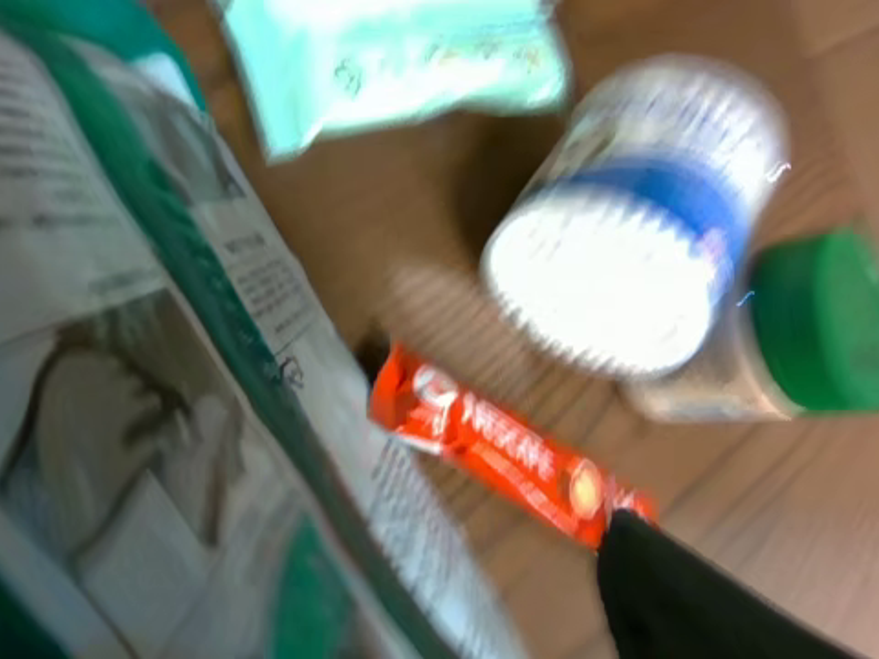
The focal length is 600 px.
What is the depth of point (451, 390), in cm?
19.6
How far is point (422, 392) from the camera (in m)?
0.188
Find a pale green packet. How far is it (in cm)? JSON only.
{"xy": [354, 66], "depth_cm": 17.9}
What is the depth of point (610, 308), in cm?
19.6
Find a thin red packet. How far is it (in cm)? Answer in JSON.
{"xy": [431, 410], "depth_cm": 18.9}
